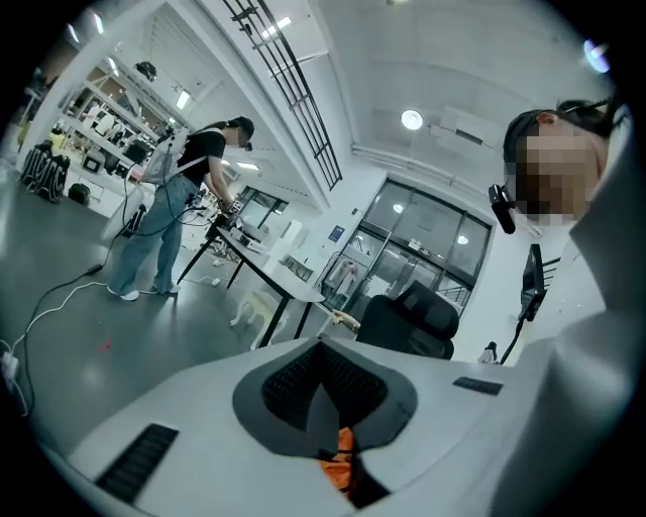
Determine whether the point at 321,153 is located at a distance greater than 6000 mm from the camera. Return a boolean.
false
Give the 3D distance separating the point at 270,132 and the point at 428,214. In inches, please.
roughly 152.6 in
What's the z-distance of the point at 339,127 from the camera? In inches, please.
roughly 118.9 in
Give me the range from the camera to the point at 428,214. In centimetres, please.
roughly 336.8 cm
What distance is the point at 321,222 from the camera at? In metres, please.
roughly 3.906 m
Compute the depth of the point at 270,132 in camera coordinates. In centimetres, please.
roughly 186.2 cm
